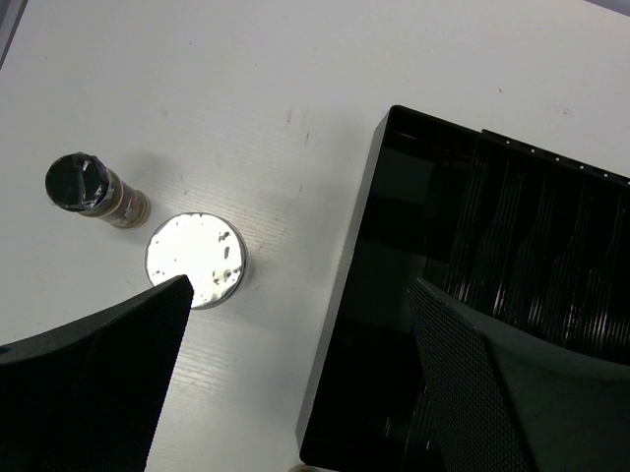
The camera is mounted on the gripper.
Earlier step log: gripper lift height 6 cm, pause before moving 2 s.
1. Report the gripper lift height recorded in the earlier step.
6 cm
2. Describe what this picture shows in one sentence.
A gripper's two dark fingers reach over a white surface holding a small dark-capped bottle, a round shiny-topped object and a large black tray with a ridged section.
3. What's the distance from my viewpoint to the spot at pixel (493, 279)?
38.8 centimetres from the camera.
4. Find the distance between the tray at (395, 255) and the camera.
About 38.5 centimetres.
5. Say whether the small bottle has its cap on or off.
The bottle has its dark cap on.
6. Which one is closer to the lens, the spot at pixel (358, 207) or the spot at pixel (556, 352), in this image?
The spot at pixel (556, 352), by the look of it.
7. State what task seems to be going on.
The gripper may be about to pick up one of the small items beside the black tray, perhaps to put it in the tray.
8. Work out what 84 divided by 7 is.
84 divided by 7 is 12.
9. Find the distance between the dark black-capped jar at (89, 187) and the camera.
It's about 25.8 centimetres away.
